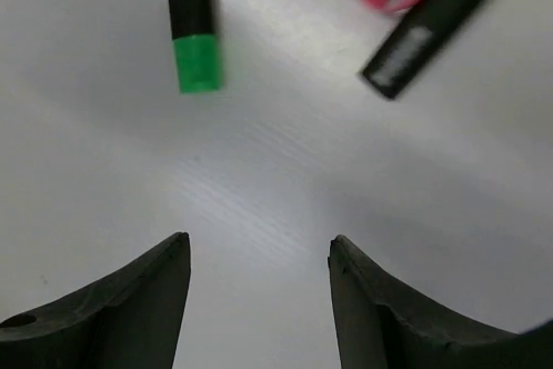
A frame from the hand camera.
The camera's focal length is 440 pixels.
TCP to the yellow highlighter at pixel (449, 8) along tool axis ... 12.2 cm
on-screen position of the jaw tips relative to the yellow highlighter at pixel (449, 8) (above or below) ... below
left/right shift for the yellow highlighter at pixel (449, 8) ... right: 9.0 cm
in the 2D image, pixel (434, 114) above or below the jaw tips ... above
